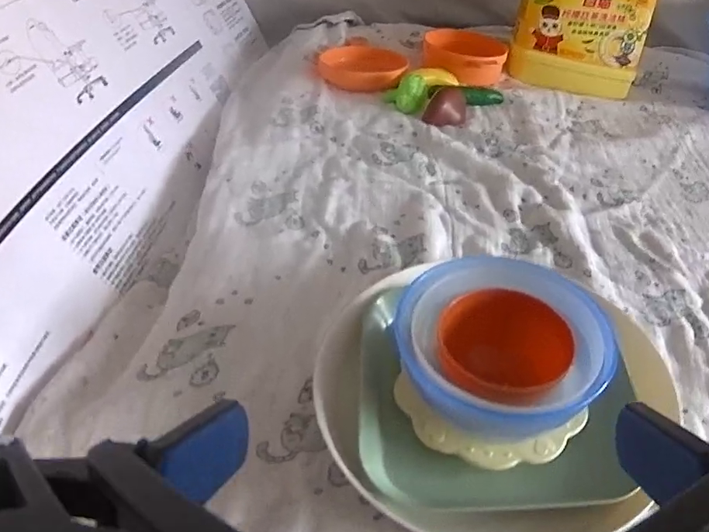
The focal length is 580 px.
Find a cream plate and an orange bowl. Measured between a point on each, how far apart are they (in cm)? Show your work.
Cream plate: at (339, 389), depth ≈ 27.7 cm
Orange bowl: at (506, 347), depth ≈ 28.2 cm
Gap across the image ≈ 8.5 cm
Depth gap = 28.2 - 27.7 = 0.5 cm
Distance = sqrt(gap across the image^2 + depth gap^2) = sqrt(8.5^2 + 0.5^2) = 8.5 cm
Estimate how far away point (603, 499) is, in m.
0.239
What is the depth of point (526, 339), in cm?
28.2
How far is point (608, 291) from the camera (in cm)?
37.0
